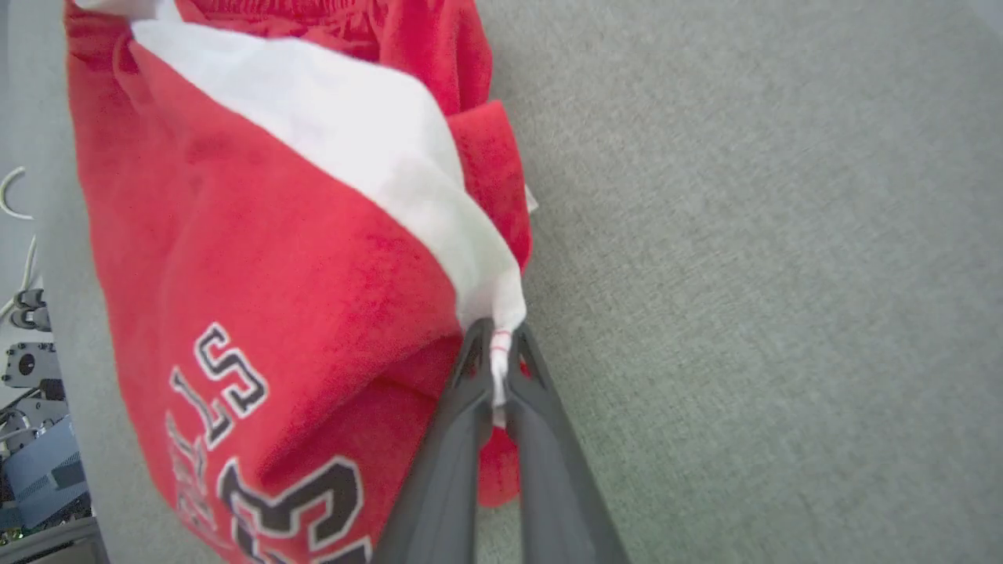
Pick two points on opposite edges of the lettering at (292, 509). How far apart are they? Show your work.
True size ≈ 2.4 cm
Edges: (231, 510), (361, 508)
Apparent size = sqrt((361 - 231)^2 + (510 - 508)^2) = 130 px
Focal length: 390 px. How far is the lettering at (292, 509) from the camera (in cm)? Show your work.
Distance from the camera = focal length * true size / apparent size = 390 * 2.4 / 130 = 7.2 cm
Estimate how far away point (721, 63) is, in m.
0.153
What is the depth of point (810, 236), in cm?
13.4
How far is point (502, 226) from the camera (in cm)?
11.6
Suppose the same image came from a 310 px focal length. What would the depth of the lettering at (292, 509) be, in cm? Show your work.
Distance from the camera = focal length * true size / apparent size = 310 * 2.4 / 130 = 5.7 cm
